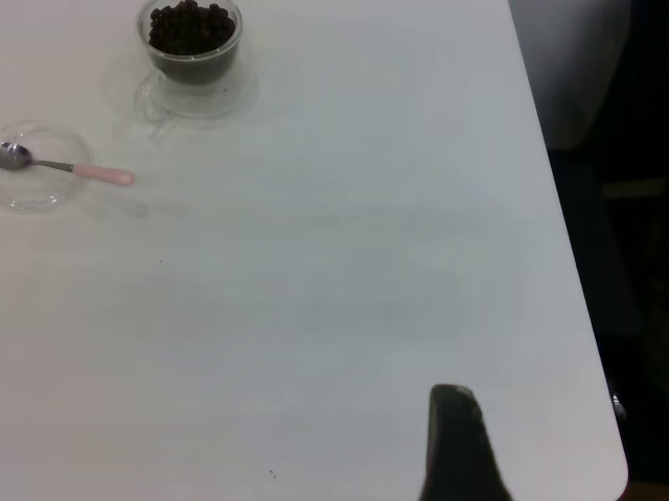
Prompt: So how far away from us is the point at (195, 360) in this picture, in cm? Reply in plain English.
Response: Close to 45.9 cm.

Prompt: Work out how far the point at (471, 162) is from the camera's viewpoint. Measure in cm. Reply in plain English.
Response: That's 55.6 cm.

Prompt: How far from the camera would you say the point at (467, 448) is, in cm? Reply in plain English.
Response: That's 9.9 cm.

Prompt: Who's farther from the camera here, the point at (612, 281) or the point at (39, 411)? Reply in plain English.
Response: Looks like the point at (612, 281).

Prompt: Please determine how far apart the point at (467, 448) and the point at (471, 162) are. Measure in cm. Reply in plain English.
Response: 48.2 cm

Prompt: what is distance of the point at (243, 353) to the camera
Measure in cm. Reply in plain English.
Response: Estimated at 46.3 cm.

